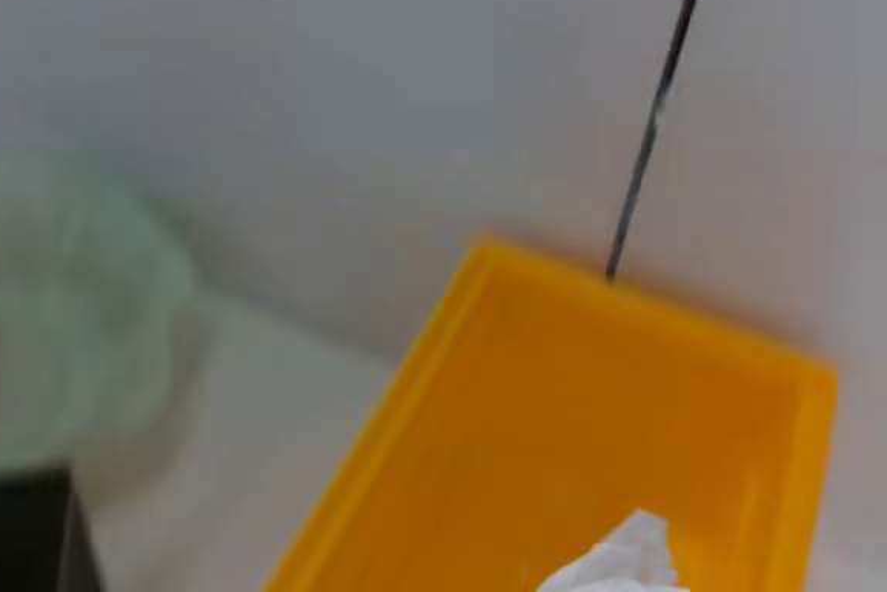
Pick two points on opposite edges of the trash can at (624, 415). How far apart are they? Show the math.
True size ≈ 16.4 cm
Endpoints: (374, 415), (833, 415)
Size in the image = 833 − 374 = 459 px
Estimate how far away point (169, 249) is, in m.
0.448
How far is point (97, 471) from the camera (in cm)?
41.4
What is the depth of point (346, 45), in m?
0.365
